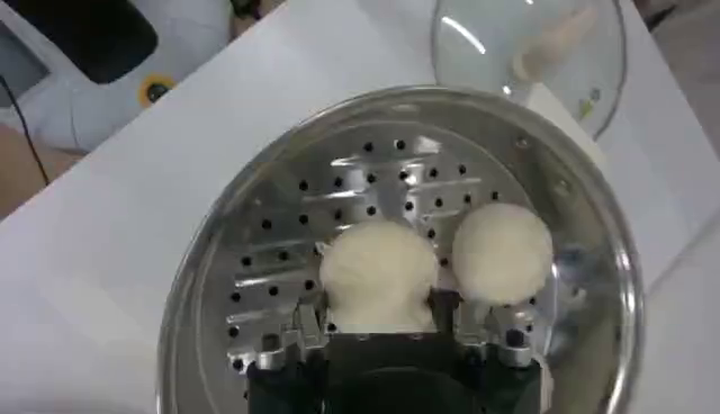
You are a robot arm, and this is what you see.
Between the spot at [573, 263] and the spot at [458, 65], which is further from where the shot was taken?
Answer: That's the spot at [458, 65].
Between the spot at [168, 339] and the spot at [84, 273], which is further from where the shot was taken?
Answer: That's the spot at [84, 273].
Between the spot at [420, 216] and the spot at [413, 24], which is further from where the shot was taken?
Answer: That's the spot at [413, 24].
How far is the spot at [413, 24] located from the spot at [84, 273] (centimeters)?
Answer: approx 43.5 centimeters
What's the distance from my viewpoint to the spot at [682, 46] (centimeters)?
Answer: 102.5 centimeters.
